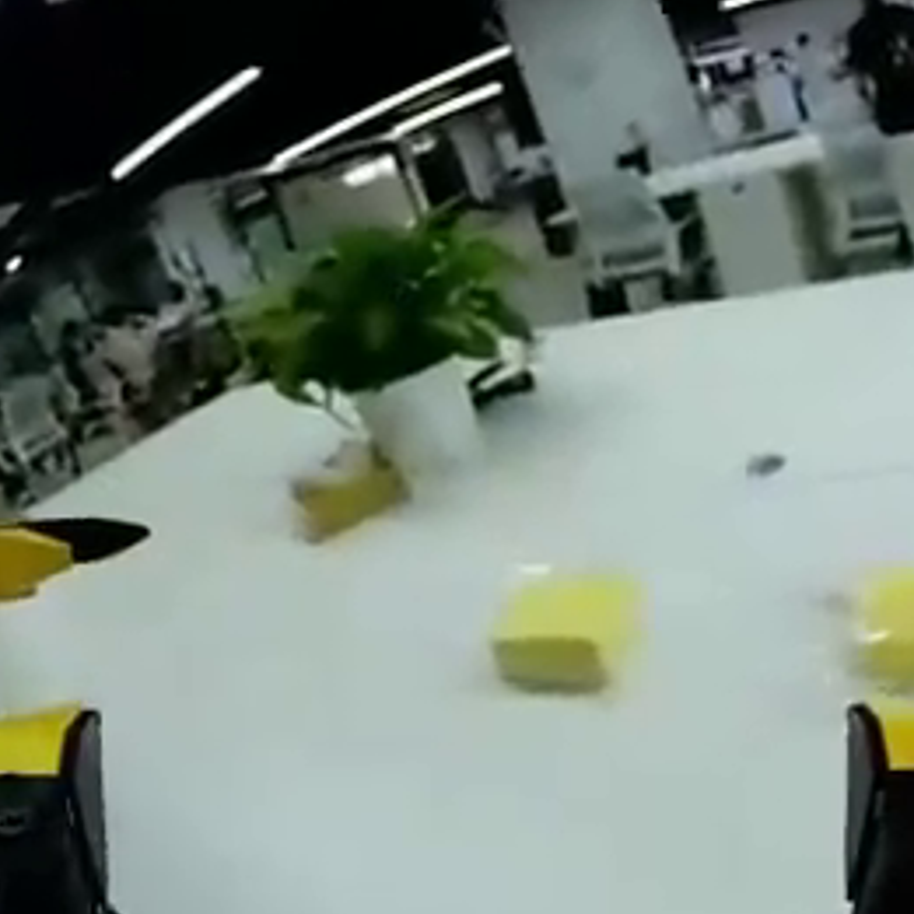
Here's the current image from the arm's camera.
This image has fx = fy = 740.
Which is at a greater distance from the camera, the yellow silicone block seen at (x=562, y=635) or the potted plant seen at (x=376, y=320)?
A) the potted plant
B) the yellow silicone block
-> A)
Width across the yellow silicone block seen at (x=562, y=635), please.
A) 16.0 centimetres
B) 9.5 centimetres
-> B)
